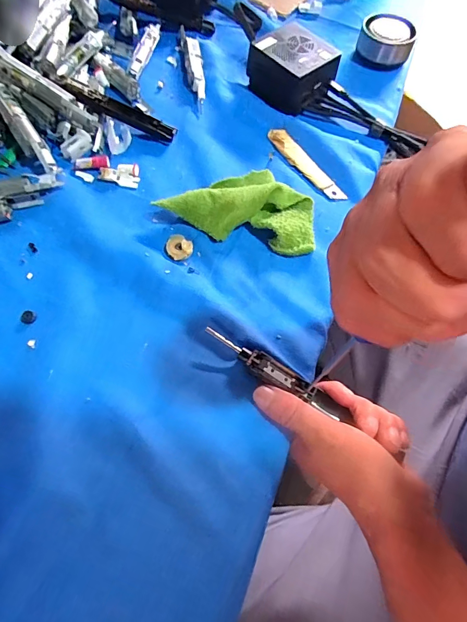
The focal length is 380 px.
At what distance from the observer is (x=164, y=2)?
1.717ft

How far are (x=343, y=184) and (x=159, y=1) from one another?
39.1 centimetres

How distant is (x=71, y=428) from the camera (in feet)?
0.881

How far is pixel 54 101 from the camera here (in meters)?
0.373

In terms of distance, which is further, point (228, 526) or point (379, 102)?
point (379, 102)

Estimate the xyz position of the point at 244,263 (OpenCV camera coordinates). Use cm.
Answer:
(1.0, -4.3, 34.5)

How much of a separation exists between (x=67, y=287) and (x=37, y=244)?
2.29 inches

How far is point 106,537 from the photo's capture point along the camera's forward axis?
0.817ft

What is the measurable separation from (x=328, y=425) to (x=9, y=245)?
306 millimetres

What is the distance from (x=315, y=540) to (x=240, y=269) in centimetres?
25.9

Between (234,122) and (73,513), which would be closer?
(73,513)

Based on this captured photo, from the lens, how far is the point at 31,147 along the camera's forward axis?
358 mm

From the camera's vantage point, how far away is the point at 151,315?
0.313m

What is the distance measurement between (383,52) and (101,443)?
1.730 feet

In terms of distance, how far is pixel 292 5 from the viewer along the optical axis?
0.537 meters

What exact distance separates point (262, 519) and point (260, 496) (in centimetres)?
1.4

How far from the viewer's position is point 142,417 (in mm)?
279

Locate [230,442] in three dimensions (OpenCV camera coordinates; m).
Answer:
(-0.002, 0.095, 0.277)

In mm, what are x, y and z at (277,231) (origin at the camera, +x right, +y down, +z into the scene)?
(39, -71, 340)

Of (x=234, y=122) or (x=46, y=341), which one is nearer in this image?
(x=46, y=341)

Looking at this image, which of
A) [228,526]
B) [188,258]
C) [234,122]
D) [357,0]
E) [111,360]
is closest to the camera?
[228,526]

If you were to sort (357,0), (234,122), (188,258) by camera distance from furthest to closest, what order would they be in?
(357,0), (234,122), (188,258)

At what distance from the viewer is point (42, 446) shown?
10.34 inches
